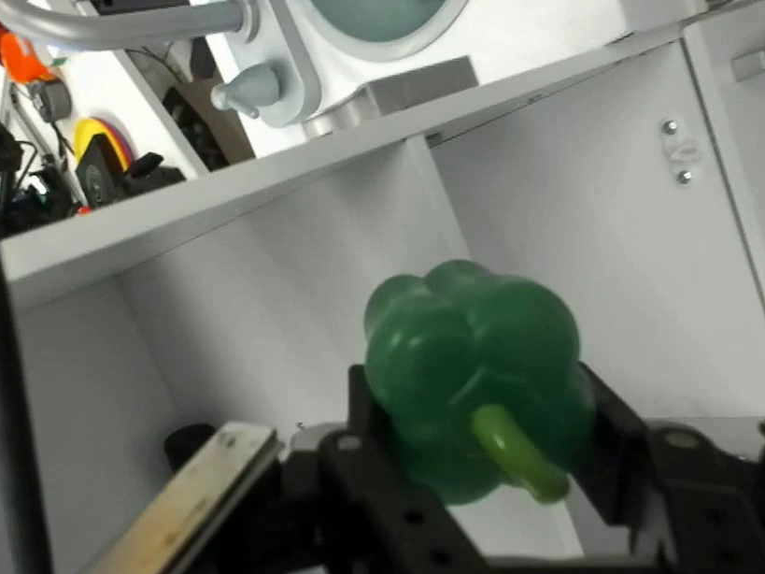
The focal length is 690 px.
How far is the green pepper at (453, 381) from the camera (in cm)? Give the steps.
Actual size ≈ 4.5 cm
Opposite edges: (368, 383), (587, 379)
Apparent size = √((587 − 368)² + (383 − 379)²) = 219 px
Depth = focal length × actual size ÷ apparent size = 690 × 4.5 ÷ 219 = 14.2 cm
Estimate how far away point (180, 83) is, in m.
1.199
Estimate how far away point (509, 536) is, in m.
0.291
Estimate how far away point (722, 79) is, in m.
0.398
